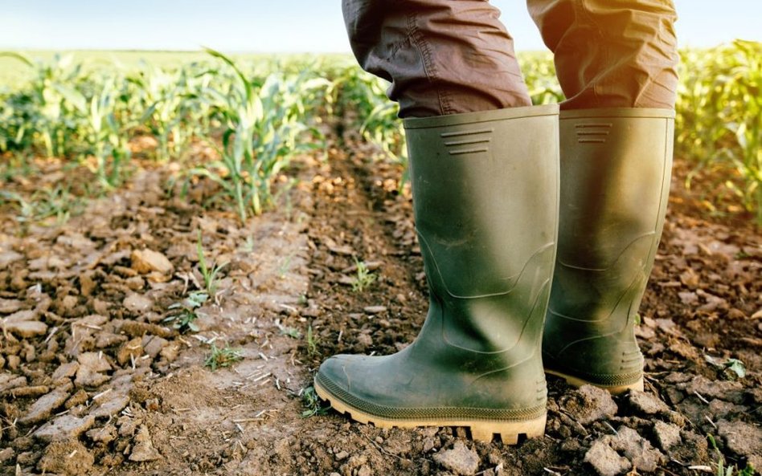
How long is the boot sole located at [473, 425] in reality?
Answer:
Approx. 29.2 centimeters.
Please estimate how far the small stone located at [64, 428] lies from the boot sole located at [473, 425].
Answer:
Approx. 53.0 centimeters.
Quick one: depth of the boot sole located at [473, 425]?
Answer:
Approx. 106.9 centimeters.
